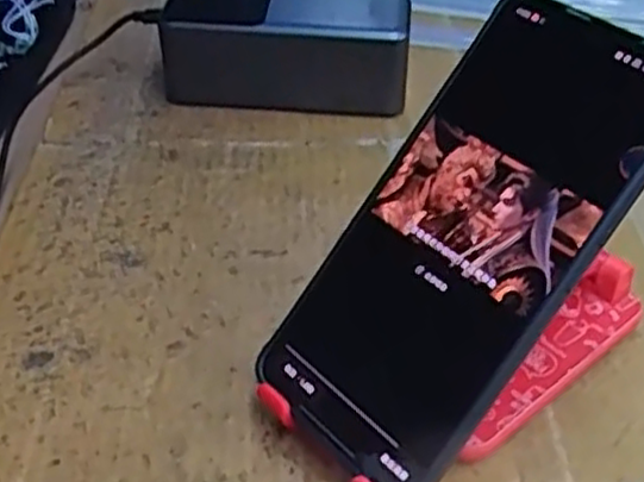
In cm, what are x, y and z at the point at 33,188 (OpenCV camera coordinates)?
(-13.7, -2.5, 40.8)

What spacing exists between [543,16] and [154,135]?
0.227 meters

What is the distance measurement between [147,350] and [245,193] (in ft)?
0.335

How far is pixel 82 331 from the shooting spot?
337 mm

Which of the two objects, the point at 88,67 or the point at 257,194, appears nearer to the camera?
the point at 257,194

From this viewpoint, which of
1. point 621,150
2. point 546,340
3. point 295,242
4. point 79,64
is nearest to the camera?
point 621,150

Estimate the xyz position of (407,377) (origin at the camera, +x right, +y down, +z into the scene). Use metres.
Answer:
(0.027, 0.043, 0.265)

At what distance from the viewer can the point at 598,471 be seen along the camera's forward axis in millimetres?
286

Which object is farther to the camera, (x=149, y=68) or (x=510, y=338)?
(x=149, y=68)

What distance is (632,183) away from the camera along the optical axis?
0.807 feet

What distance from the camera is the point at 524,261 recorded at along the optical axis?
257mm

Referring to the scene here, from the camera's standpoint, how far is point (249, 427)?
300 mm

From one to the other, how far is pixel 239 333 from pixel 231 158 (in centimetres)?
11.5

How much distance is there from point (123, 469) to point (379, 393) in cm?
9.3

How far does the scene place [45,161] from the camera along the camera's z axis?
1.400ft

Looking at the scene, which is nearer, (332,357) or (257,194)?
(332,357)

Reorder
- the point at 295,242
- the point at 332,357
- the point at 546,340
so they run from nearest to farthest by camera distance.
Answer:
the point at 332,357 < the point at 546,340 < the point at 295,242

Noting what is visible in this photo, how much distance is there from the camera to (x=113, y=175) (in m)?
0.413

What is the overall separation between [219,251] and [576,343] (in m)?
0.155

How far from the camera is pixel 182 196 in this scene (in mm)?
401

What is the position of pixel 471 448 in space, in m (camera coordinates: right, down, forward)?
(0.050, 0.069, 0.279)

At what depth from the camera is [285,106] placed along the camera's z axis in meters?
0.448

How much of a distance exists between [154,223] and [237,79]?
0.324 ft
